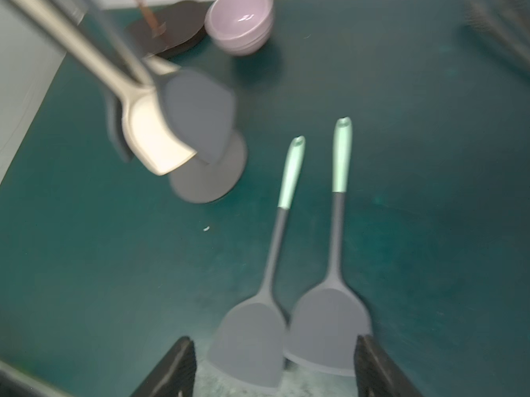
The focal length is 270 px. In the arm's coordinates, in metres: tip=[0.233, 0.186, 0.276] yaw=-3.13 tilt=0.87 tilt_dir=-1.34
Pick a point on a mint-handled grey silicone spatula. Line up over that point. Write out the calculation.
Mint-handled grey silicone spatula: at (329, 317)
Where the gripper would land: (322, 325)
Offset right in the picture ~ 0.008 m
Offset up in the picture ~ 0.008 m
Picture right, in the arm's axes = (cos(yaw), sin(yaw)) = (cos(-3.13), sin(-3.13)) = (-1.000, -0.012)
Picture up, in the arm's axes = (-sin(yaw), cos(yaw)) = (0.012, -1.000)
Move = offset right * picture right + offset up * picture up = 0.008 * (-1.000, -0.012) + 0.008 * (0.012, -1.000) = (-0.008, -0.008) m
Goal = tip + move = (0.233, 0.186) + (-0.008, -0.008) = (0.225, 0.178) m
Distance to move = sqrt((-0.008)**2 + (-0.008)**2) = 0.011 m
Lined up before the move (within 0.02 m)? 0.011 < 0.02, so yes
